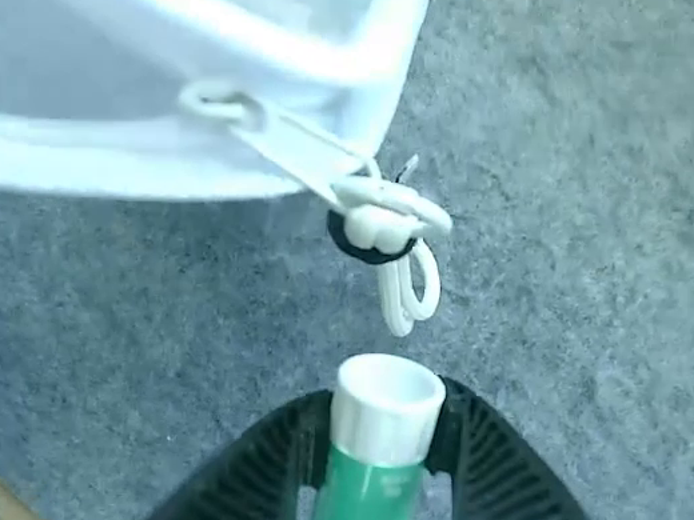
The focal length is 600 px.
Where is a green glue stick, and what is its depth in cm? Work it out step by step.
Location: (386, 402)
Edge pixels: (325, 477), (417, 498)
Apparent size = √((417 - 325)² + (498 - 477)²) = 94 px
Actual size ≈ 1.9 cm
Distance from the camera = focal length · actual size / apparent size = 600 · 1.9 / 94 = 12.1 cm
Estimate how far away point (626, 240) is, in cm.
25.4
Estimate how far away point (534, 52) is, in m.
0.257
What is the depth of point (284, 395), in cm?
25.0
